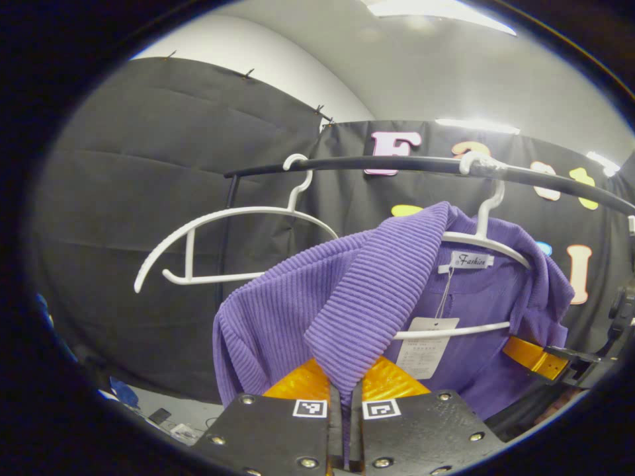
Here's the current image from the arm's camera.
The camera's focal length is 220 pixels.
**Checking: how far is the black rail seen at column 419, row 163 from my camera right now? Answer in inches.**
7.6 in

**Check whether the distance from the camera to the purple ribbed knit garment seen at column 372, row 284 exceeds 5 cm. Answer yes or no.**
yes

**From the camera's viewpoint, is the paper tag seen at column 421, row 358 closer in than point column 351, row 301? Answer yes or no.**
no

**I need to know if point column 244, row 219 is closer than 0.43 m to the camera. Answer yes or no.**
no

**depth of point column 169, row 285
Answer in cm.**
74.6 cm

